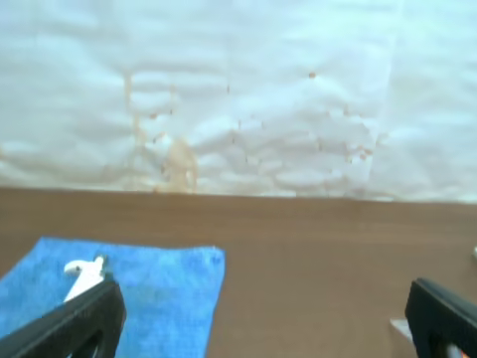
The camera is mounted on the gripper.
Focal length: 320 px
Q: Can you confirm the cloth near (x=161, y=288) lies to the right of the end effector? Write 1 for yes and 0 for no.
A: 0
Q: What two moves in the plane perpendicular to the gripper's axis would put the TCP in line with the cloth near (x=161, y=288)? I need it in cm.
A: Go 14.6 cm left and 25.2 cm down.
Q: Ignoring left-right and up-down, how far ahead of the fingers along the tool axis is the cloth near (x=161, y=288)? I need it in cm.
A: 24.4 cm from the fingertips.
